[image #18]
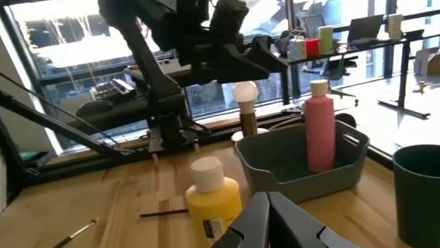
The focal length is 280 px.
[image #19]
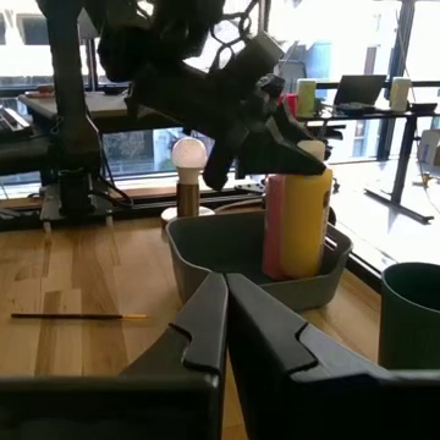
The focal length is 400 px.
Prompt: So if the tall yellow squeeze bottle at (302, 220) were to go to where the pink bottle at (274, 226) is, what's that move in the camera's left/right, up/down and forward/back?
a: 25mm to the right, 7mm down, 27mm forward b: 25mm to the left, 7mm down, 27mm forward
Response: b

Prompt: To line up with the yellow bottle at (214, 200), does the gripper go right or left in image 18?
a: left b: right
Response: a

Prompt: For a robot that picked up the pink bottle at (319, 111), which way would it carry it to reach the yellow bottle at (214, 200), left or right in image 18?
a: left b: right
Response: a

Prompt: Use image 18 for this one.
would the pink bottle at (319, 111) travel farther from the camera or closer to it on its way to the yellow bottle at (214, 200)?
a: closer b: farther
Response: a

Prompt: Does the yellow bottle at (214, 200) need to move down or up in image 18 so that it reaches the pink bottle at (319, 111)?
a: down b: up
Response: b

